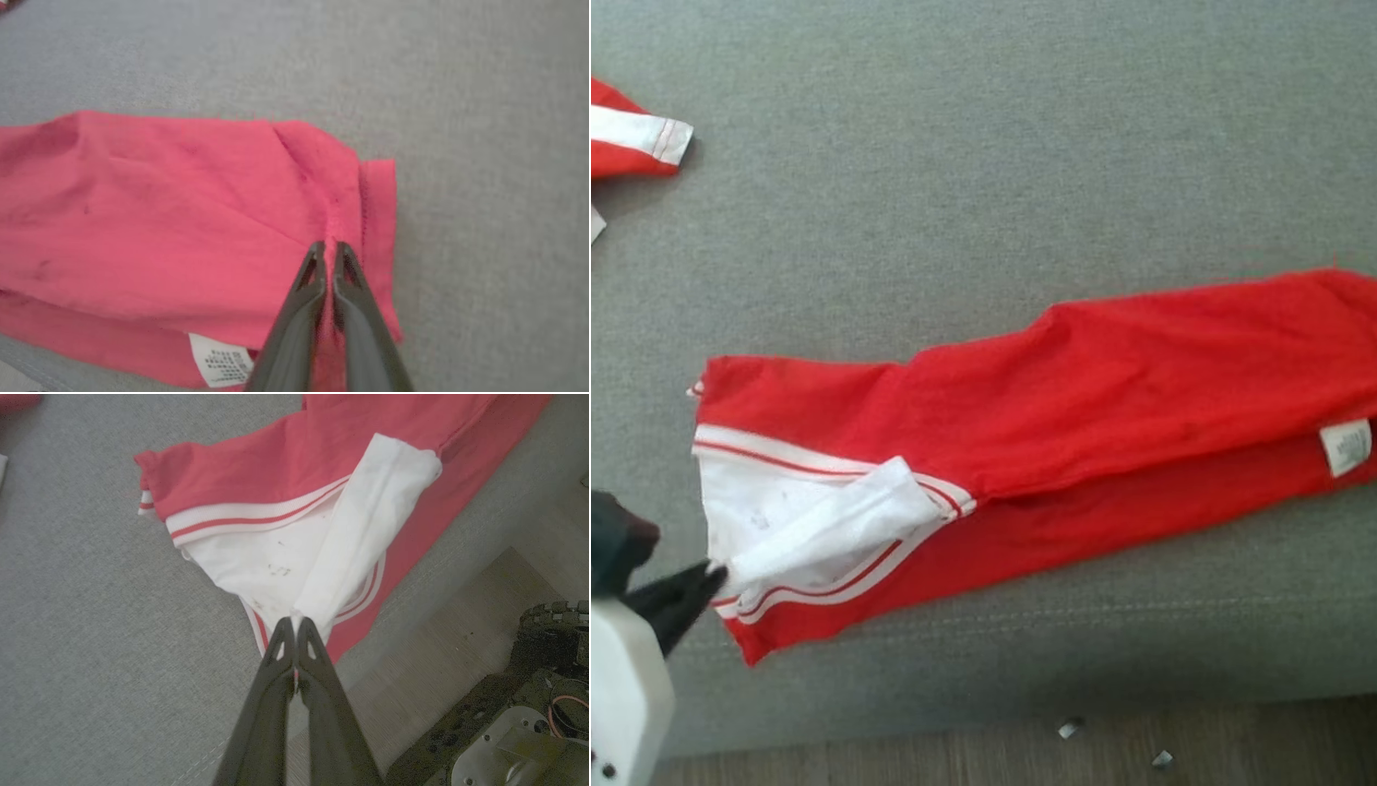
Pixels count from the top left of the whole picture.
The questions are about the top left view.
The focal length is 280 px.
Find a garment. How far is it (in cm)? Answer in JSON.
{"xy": [161, 210], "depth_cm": 16.5}
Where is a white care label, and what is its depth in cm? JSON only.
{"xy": [222, 361], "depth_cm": 14.7}
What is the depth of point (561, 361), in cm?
12.5
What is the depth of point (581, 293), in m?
0.131
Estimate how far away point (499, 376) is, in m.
0.126
